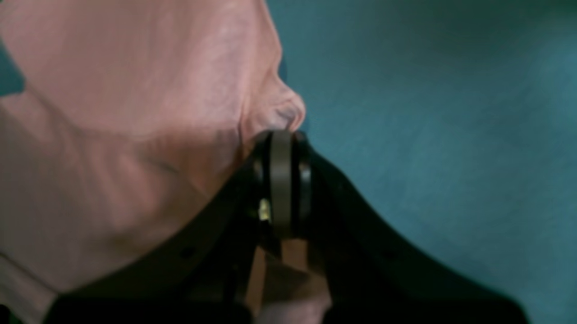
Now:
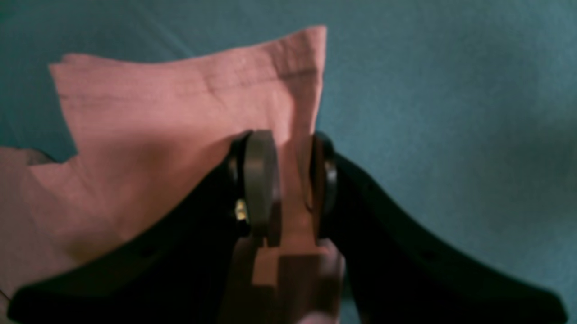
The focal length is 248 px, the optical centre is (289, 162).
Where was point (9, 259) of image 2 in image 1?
[4, 206]
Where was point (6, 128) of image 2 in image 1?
out of view
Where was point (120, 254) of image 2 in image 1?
on the gripper
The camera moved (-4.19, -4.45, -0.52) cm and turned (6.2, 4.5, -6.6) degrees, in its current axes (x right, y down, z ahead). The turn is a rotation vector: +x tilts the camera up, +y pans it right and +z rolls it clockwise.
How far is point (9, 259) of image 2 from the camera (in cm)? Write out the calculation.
Same point in image 1: (4, 206)
Lens distortion: too large to triangulate
Depth ≈ 17.9 cm
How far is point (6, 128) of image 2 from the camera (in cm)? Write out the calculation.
Same point in image 1: out of view, so can't triangulate
Depth ≈ 16.7 cm
